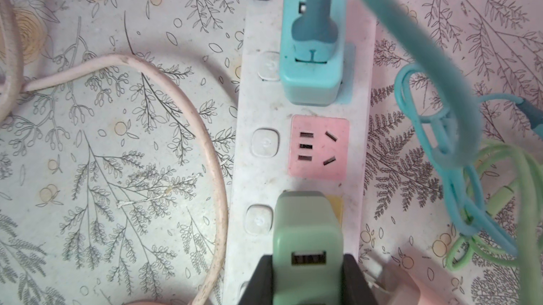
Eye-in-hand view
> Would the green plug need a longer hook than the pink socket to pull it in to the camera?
No
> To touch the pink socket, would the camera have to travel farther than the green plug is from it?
Yes
